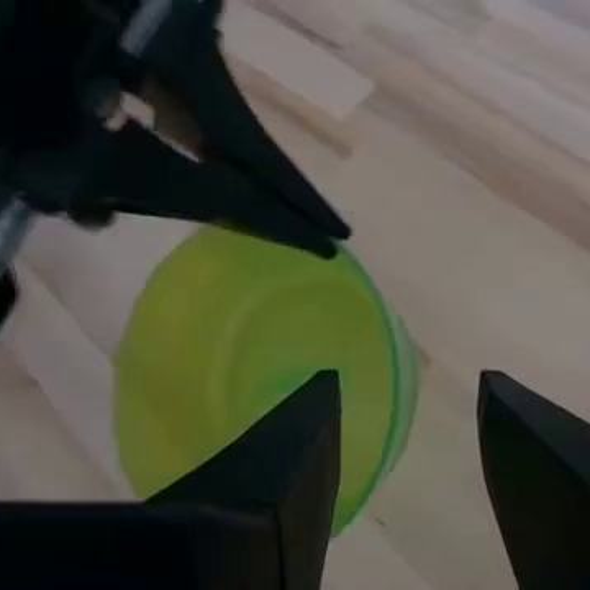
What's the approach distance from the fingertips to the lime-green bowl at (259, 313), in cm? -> 10.8 cm
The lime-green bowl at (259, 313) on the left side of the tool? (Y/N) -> Y
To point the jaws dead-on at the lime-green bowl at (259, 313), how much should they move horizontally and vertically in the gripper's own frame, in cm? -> left by 5.2 cm, down by 2.8 cm
